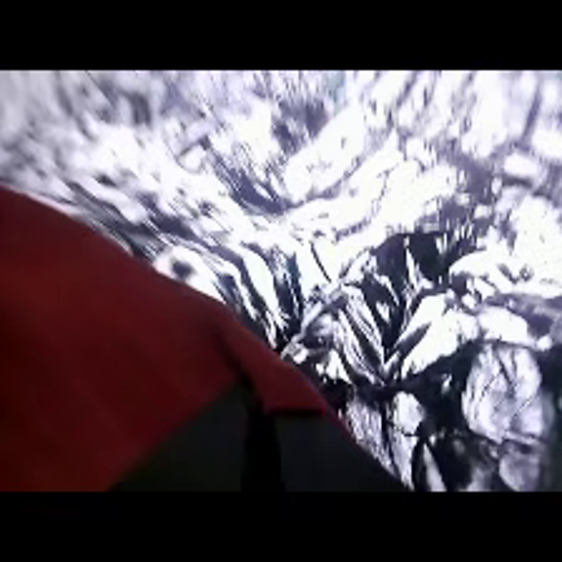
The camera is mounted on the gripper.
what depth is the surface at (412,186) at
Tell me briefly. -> Depth: 52.2 centimetres.
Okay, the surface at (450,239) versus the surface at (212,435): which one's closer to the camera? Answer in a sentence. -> The surface at (212,435) is closer to the camera.
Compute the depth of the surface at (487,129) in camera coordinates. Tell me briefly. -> 52.0 centimetres from the camera.
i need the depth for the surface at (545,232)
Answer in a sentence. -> The camera is 49.0 centimetres from the surface at (545,232).
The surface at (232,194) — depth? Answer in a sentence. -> Its depth is about 55.7 centimetres.
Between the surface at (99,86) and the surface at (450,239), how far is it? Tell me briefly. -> roughly 39.1 centimetres
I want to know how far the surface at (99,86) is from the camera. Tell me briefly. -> Depth: 60.9 centimetres.
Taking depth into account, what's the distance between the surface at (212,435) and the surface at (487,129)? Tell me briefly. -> About 49.7 centimetres.
